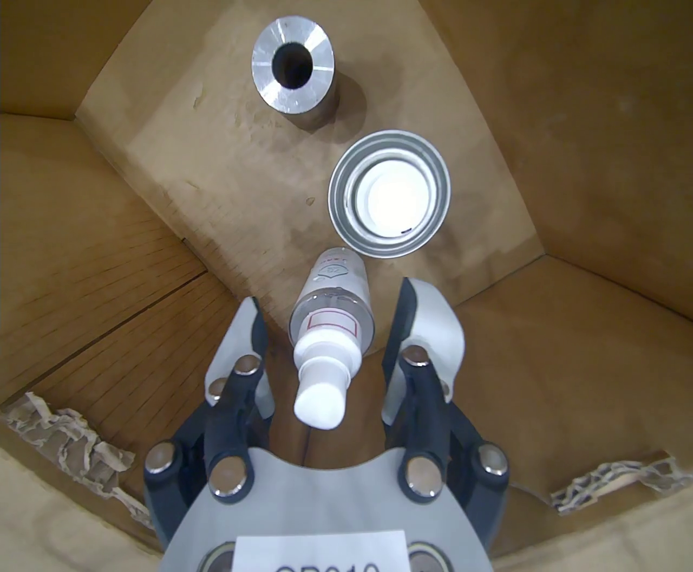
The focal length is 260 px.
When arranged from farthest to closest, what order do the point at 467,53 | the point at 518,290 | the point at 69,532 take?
the point at 518,290 → the point at 467,53 → the point at 69,532

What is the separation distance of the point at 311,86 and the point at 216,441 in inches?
5.56

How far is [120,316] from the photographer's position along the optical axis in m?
0.14

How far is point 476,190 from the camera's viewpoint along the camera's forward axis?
17.7cm

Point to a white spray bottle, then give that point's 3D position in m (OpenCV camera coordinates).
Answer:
(330, 324), at (-0.003, 0.014, 0.089)

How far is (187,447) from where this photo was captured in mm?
71

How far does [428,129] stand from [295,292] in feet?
0.50

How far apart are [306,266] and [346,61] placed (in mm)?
137

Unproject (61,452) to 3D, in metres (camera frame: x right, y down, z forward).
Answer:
(-0.106, 0.064, 0.091)

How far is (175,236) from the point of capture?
0.664 ft

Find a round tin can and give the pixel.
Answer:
(389,193)

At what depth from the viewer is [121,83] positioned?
0.16 m

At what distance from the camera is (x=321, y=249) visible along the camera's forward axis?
200mm

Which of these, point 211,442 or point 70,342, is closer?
point 211,442

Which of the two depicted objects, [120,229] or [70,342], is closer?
[70,342]

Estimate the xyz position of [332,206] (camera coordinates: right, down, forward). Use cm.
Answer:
(-0.4, -3.9, 13.5)

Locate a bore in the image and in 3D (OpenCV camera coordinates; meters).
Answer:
(292,73), at (-0.025, -0.111, 0.133)

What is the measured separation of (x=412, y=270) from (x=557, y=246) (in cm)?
9.6

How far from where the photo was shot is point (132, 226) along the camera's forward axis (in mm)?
175

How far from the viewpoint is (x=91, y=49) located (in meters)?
0.14
